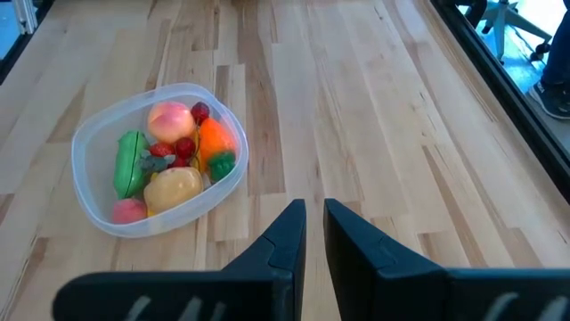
the peach-pink fruit at pixel x=171, y=119 breadth	5 cm
the green pod at pixel x=129, y=179 camera range	31 cm
point-to-point distance the green pod at pixel x=129, y=179–the peach-pink fruit at pixel x=171, y=119	8 cm
